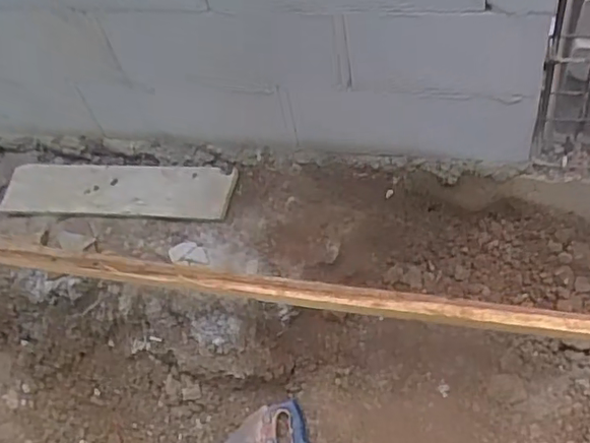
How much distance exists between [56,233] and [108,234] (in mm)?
153

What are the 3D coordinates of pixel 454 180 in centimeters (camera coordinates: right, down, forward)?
(40.7, -10.0, 150.8)

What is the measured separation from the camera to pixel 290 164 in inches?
62.47

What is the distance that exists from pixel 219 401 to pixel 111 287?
1.262 ft

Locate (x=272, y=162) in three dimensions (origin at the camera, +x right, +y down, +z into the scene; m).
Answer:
(-0.054, -0.149, 1.601)

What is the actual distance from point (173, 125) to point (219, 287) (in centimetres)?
59.7

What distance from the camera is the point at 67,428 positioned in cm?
148.6

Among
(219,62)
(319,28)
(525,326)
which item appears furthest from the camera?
(219,62)

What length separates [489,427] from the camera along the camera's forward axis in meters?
1.243

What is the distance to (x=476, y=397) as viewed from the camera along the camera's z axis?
1.283m

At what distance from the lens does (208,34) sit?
55.92 inches

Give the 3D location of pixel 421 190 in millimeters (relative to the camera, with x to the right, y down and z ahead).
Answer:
(330, -76, 1538)

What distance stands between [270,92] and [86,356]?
79.2cm

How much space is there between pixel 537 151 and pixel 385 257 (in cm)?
45.3

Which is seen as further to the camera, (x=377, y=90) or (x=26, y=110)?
(x=26, y=110)

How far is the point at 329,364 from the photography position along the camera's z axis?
1406mm

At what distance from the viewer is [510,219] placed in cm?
151.9

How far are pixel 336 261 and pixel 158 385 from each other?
532 mm

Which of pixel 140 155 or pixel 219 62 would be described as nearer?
pixel 219 62

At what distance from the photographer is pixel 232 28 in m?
1.393

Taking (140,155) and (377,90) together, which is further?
(140,155)

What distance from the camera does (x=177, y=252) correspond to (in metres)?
1.499

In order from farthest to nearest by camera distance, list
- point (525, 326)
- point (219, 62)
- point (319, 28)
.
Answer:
point (219, 62) > point (319, 28) > point (525, 326)
